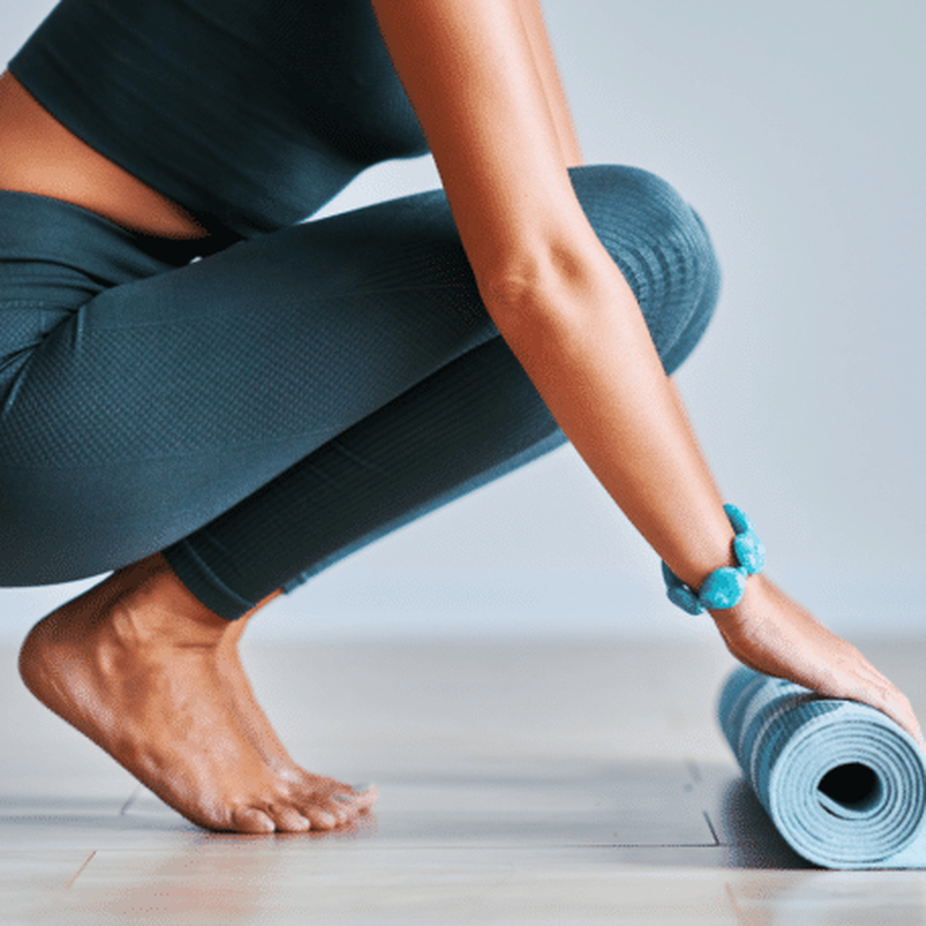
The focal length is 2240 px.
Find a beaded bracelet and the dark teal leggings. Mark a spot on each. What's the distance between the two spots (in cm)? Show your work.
Beaded bracelet: at (721, 577), depth ≈ 132.9 cm
Dark teal leggings: at (195, 384), depth ≈ 138.7 cm
Difference across the image ≈ 34.2 cm
Depth difference = 138.7 − 132.9 = 5.8 cm
Total distance = √(difference across the image² + depth difference²) = √(34.2² + 5.8²) = 34.7 cm
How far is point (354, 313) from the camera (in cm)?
140.0
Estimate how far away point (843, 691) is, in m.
1.372
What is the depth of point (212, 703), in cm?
153.2
